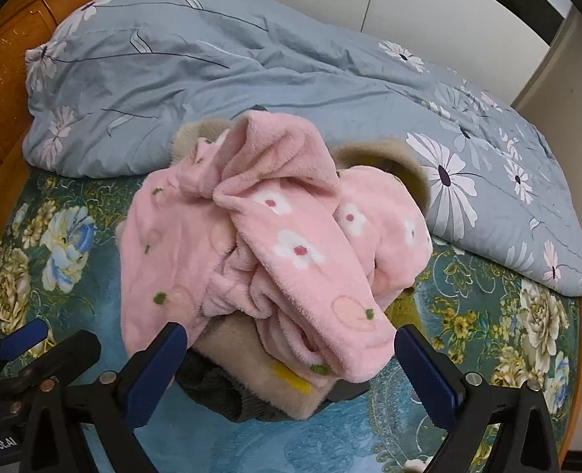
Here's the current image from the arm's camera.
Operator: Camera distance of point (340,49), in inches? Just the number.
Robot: 18.1
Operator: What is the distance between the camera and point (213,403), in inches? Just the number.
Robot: 9.6
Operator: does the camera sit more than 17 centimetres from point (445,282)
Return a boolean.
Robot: true
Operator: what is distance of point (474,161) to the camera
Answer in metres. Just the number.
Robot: 0.435
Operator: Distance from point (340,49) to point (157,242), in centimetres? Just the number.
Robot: 56.2
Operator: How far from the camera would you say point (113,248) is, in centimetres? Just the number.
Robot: 36.0
